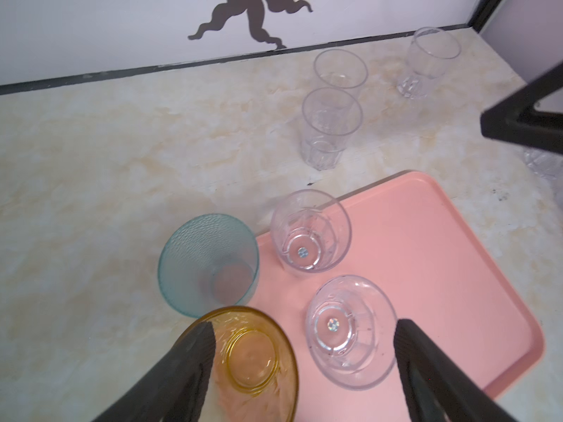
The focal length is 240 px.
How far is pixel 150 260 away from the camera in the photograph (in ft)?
1.044

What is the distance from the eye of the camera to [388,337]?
0.704 feet

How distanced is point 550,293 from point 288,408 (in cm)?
40.6

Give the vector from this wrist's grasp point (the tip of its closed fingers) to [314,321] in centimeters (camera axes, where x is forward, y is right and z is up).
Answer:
(19.1, 3.3, -7.7)

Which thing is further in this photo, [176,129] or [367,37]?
[367,37]

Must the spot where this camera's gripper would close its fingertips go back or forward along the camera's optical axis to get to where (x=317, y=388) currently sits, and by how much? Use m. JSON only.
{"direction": "forward", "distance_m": 0.169}

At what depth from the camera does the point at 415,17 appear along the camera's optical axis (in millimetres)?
545

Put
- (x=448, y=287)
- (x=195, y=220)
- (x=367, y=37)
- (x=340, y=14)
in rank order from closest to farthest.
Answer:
(x=195, y=220) < (x=448, y=287) < (x=340, y=14) < (x=367, y=37)

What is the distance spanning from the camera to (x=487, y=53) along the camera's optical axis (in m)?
0.514

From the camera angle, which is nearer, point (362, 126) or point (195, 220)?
point (195, 220)

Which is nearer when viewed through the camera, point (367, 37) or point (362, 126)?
point (362, 126)

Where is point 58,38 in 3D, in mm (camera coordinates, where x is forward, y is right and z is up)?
(410, -362, 265)

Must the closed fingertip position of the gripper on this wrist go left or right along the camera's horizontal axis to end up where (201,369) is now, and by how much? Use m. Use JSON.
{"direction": "left", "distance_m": 0.037}

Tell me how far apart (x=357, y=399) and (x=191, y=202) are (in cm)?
30.7

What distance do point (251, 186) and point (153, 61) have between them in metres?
0.332

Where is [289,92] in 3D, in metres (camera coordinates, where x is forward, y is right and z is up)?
(0.441, 0.018, 0.212)

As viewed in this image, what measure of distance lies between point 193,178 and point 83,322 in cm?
19.9

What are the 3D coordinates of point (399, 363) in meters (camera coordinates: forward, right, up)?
(0.090, 0.046, -0.055)

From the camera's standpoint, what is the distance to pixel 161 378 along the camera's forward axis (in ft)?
0.230

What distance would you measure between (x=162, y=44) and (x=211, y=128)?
0.203 meters

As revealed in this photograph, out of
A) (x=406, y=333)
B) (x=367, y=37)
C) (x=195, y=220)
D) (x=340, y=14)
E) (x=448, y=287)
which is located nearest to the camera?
(x=406, y=333)

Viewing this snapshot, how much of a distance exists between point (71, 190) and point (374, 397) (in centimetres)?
45.7

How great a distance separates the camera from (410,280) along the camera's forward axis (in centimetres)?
30.7

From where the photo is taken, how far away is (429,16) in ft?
1.810

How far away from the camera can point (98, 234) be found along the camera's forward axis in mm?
330

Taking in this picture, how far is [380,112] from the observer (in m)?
0.429

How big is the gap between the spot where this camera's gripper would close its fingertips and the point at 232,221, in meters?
0.135
